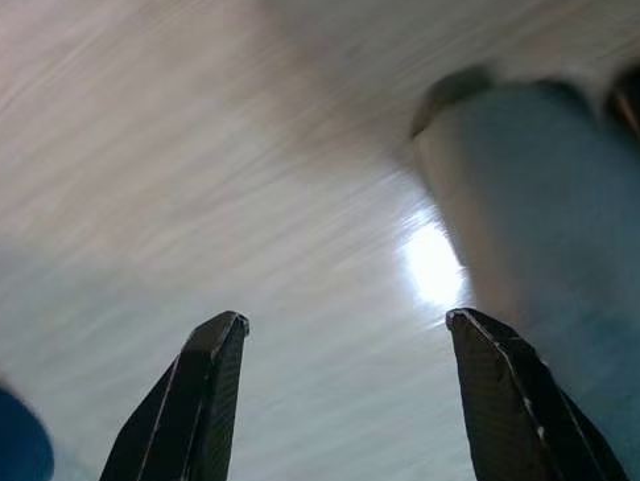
<question>The point at (x=585, y=427) to the point at (x=507, y=42), how far, in m?</question>
<answer>0.511</answer>
<question>From the camera's viewpoint, is the point at (x=585, y=427) closer in than the point at (x=281, y=164)? (yes/no)</question>
<answer>Yes.</answer>
<question>what depth is the point at (x=230, y=140) at
Answer in m.</question>
<answer>0.561</answer>
<question>Compute the depth of the point at (x=507, y=42) in camera coordinates. Answer in m.</question>
<answer>0.516</answer>
<question>The point at (x=239, y=288) and the point at (x=173, y=11): distance, in m?</question>
<answer>0.296</answer>
